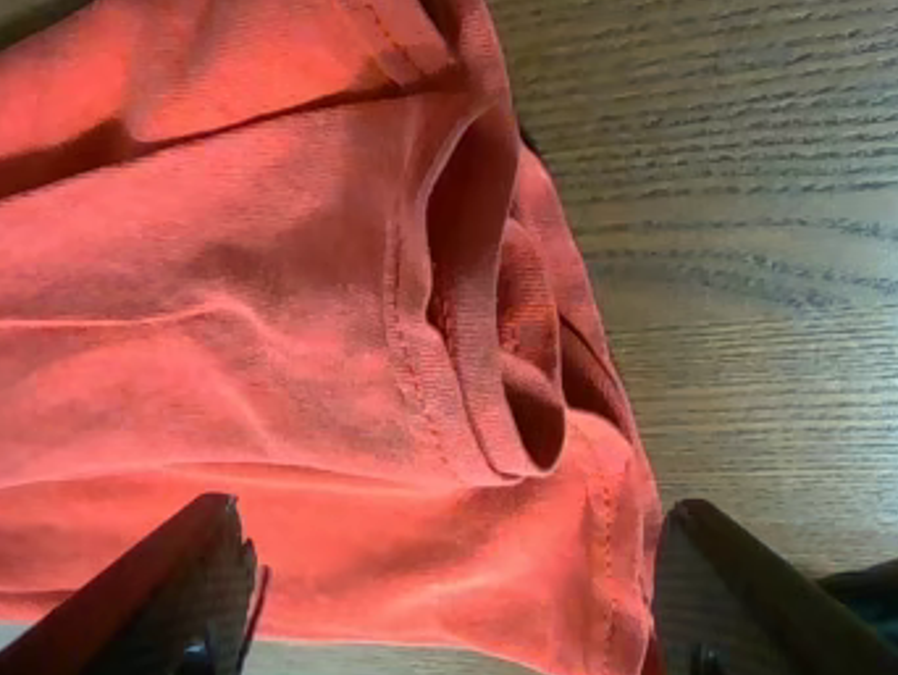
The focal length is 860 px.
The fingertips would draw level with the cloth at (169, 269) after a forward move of 7.8 centimetres.
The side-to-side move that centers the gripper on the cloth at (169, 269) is 5.6 centimetres left.
